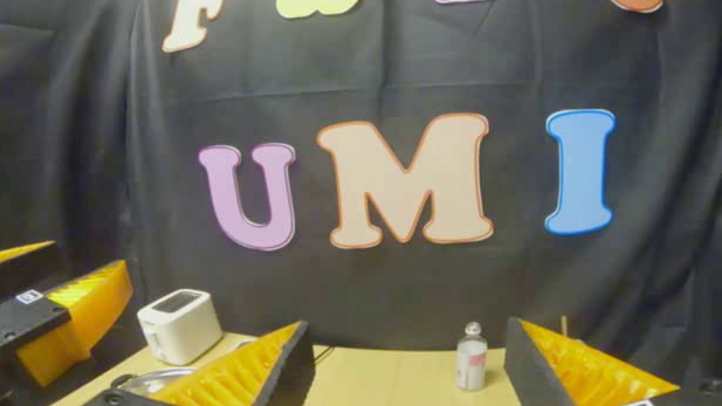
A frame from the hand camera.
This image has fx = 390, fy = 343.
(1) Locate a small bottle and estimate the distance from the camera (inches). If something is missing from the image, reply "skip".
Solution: (469, 358), 25.7 in
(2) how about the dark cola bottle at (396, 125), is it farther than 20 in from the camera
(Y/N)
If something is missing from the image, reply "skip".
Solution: skip
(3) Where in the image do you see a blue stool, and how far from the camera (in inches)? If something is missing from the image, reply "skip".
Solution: skip
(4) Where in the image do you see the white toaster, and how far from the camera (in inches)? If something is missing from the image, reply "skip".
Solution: (178, 324), 31.9 in
